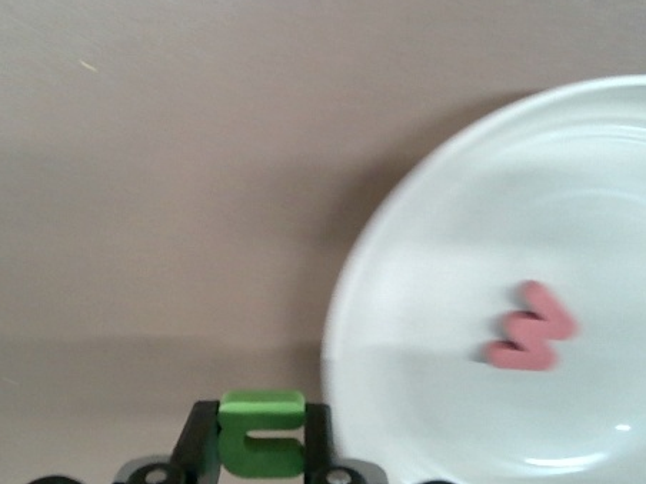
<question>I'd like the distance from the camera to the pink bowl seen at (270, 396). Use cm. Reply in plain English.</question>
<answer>I can't tell, because I don't see any pink bowl.</answer>
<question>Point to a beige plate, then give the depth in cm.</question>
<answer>(640, 179), 20.1 cm</answer>
